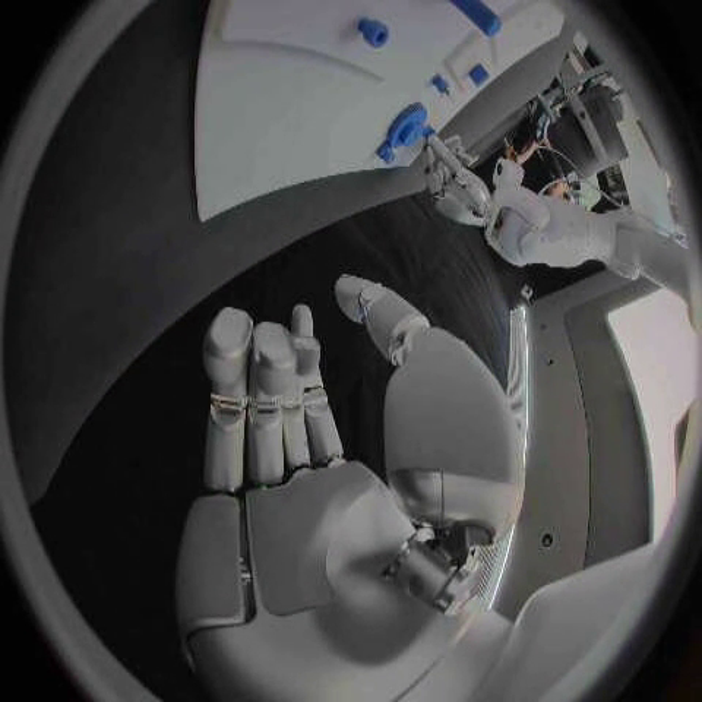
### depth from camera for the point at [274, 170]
It's roughly 138 millimeters from the lens.

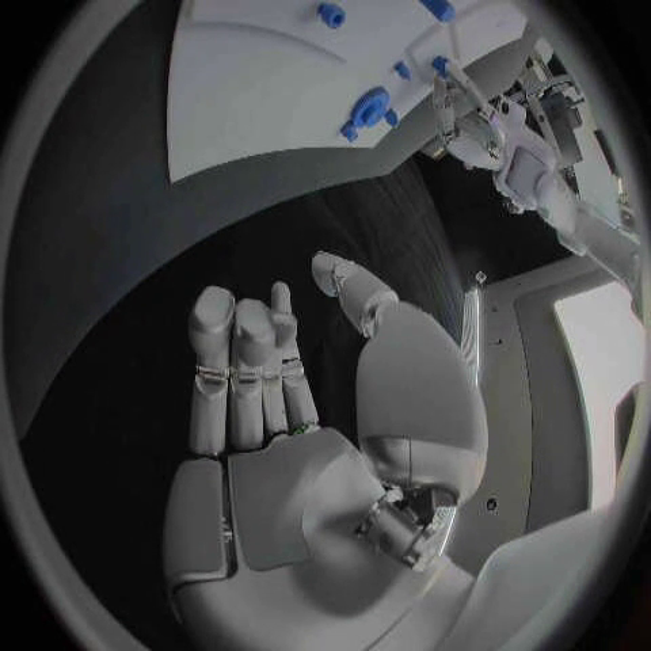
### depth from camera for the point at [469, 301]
It's roughly 2391 millimeters from the lens.

